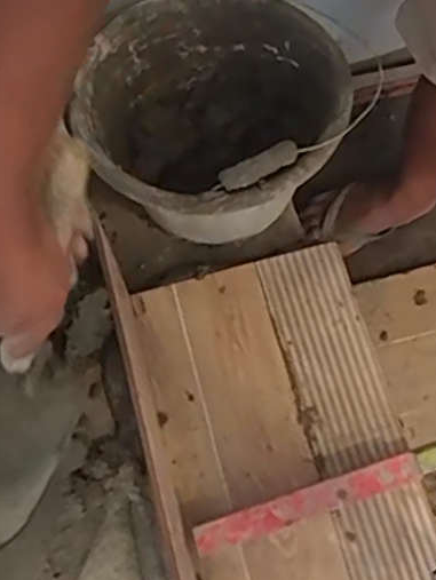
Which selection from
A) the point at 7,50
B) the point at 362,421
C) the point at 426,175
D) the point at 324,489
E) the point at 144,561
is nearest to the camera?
the point at 7,50

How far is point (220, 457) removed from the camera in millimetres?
790

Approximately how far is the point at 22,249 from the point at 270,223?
503mm

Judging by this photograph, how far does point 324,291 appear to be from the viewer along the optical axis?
83.6cm

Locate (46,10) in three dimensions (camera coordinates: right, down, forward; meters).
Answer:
(-0.080, -0.129, 0.321)

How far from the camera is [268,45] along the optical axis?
2.670 ft

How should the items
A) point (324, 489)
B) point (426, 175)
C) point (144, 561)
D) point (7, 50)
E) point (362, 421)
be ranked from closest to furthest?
point (7, 50)
point (144, 561)
point (324, 489)
point (362, 421)
point (426, 175)

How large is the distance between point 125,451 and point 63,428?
0.055 metres

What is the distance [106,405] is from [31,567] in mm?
137

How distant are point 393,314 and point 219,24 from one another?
0.511m

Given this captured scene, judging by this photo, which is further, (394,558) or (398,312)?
(398,312)

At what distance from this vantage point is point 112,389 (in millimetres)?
599

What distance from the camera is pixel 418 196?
109.4cm

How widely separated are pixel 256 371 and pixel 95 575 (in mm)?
310

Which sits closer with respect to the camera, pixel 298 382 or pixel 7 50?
pixel 7 50

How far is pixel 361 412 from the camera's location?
801 mm

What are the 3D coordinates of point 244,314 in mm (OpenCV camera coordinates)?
(30, 26, 826)

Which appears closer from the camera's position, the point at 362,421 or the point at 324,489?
the point at 324,489

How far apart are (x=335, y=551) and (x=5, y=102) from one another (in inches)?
23.13

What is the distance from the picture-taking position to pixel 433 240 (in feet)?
3.854

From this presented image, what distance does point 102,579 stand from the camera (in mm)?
563

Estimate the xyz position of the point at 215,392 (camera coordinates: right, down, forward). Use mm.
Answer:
(-2, 111, 808)

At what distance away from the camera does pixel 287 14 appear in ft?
2.507
